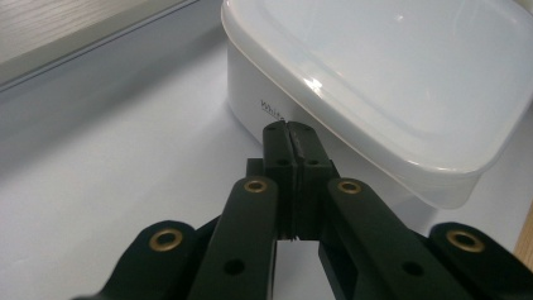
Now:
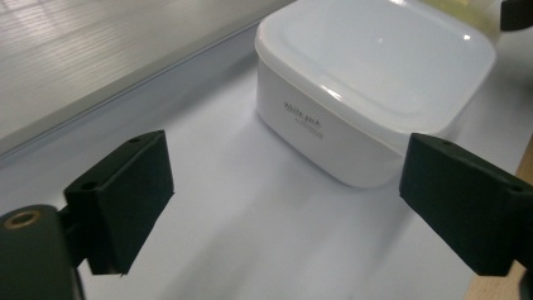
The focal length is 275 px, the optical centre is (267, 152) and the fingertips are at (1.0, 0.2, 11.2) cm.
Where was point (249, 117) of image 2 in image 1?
[219, 108]
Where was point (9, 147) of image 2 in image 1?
out of view
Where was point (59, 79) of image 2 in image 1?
out of view
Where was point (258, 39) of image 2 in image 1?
[225, 7]
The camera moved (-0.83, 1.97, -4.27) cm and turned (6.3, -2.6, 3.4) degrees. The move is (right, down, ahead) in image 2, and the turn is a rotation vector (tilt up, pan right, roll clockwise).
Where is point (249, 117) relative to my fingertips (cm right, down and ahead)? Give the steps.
Match in image 1: (219, 108)
Lens distortion: small
Without the rotation = (219, 108) rotated by (-6.3, 2.6, -3.4) degrees = (231, 141)
Shift in y = 141 - 117 = 24 px
Pixels from centre = 141 - 152 = -11 px
Depth = (focal length × move down - pixels from centre × move ahead) / shift = (275 × 1.97 - (-11) × (-4.27)) / 24 = (541.75 - 46.97) / 24 = 494.78 / 24 = 20.6 cm
Right of the camera = (x - centre x) × depth / focal length = (249 - 267) × 20.6 / 275 = -1.3 cm
Down from the camera = (y - centre y) × depth / focal length = (117 - 152) × 20.6 / 275 = -2.6 cm
Offset = (right, down, depth) - fingertips = (-1.3, -2.6, 20.6) - (1.0, 0.2, 11.2) = (-2.3, -2.8, 9.4) cm
Between the fingers? no
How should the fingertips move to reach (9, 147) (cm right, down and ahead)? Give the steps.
Match in image 1: out of view, so can't triangulate
Depth by eye ≈ 15.4 cm
Right of the camera ≈ -14.6 cm
Down from the camera ≈ -0.3 cm
Offset = (right, down, depth) - fingertips = (-14.6, -0.3, 15.4) - (1.0, 0.2, 11.2) = (-15.6, -0.5, 4.2) cm
Between the fingers? no
